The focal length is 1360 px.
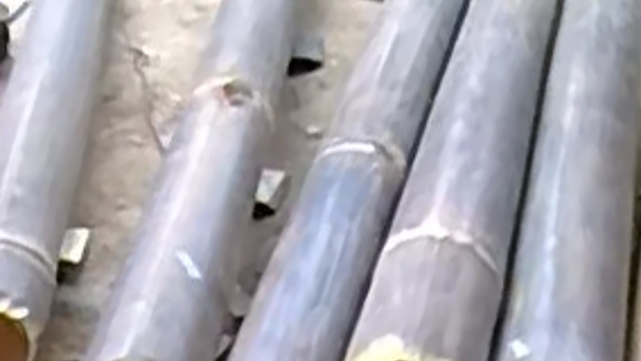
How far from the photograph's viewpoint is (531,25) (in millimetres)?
1069

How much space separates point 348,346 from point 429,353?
56 millimetres

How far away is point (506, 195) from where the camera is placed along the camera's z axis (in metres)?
0.846

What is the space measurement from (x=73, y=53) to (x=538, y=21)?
0.362 m

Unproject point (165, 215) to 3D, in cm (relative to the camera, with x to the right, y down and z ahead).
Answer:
(-9.0, 2.1, 79.1)

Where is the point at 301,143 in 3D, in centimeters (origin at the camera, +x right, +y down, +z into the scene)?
(-1.4, -2.7, 100.5)

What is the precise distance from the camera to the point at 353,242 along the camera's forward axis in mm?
797

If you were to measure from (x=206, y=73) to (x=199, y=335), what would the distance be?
0.948 ft

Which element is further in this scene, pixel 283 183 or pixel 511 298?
pixel 283 183

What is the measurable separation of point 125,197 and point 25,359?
206mm

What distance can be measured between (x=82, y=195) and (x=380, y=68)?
0.230 metres

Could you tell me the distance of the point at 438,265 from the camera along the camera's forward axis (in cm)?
74.0

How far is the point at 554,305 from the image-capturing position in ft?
2.493

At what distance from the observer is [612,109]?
0.957 meters

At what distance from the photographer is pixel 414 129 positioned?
93.5 cm

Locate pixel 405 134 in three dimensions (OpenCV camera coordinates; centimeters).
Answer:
(5.6, -3.1, 92.4)

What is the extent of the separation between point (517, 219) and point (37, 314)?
0.953 ft

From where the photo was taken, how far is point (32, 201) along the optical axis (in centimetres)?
81.6

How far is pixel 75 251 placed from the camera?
870 mm
